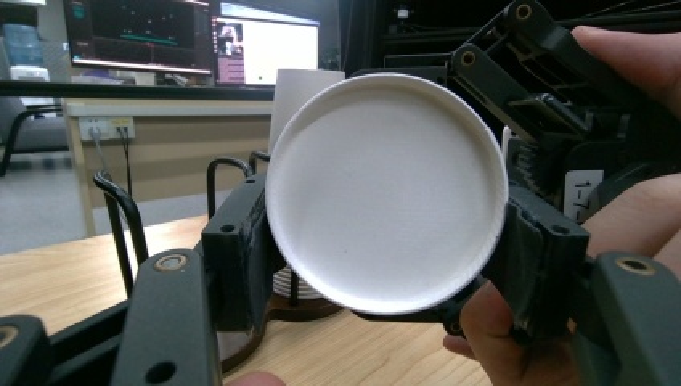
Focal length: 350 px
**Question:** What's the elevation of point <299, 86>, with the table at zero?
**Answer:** 7.3 in

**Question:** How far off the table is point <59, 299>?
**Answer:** 0.0 in

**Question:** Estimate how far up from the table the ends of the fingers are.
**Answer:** 6.1 in

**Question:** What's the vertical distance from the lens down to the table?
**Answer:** 7.4 in

